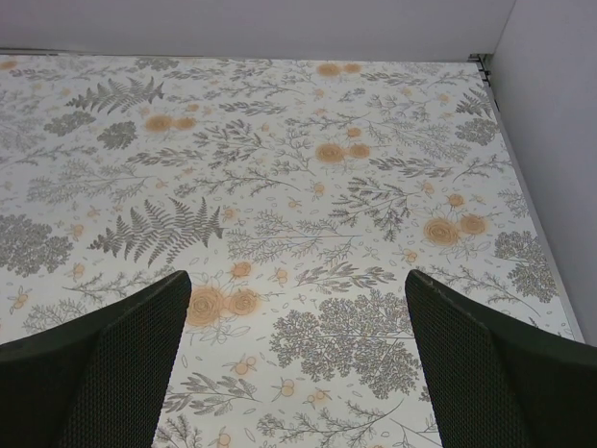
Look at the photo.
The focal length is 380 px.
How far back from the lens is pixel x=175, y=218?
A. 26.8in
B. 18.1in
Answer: B. 18.1in
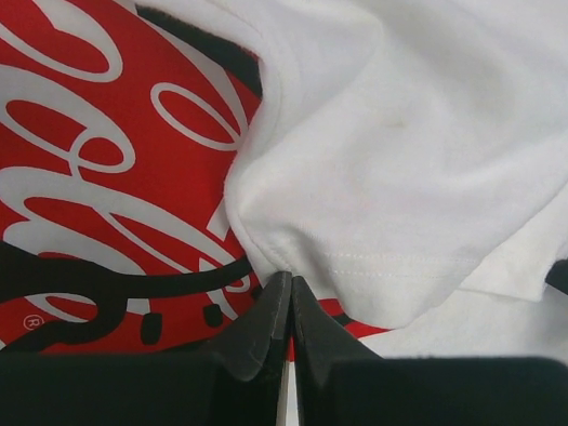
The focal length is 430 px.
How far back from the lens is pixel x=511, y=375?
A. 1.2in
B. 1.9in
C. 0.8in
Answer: A. 1.2in
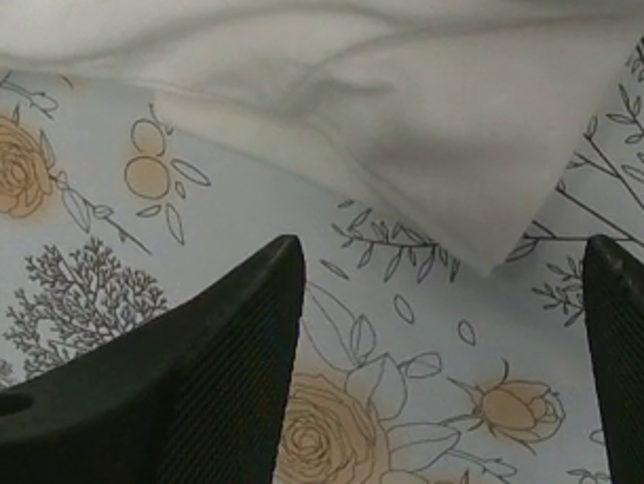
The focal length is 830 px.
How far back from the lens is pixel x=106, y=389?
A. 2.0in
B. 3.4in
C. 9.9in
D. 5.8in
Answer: B. 3.4in
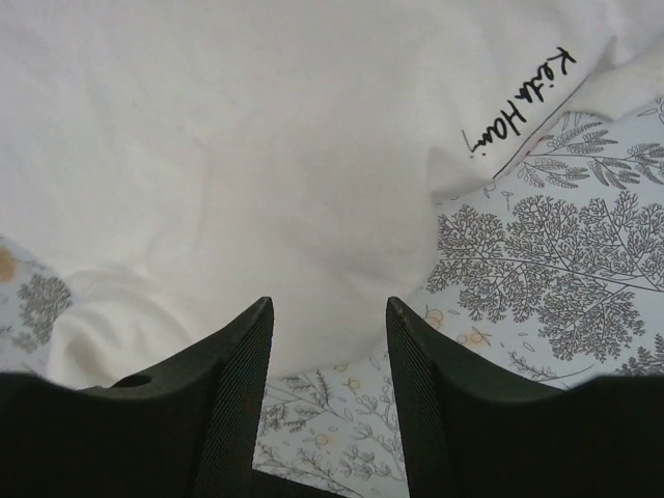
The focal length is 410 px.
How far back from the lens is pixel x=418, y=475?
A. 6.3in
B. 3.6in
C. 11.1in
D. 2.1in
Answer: B. 3.6in
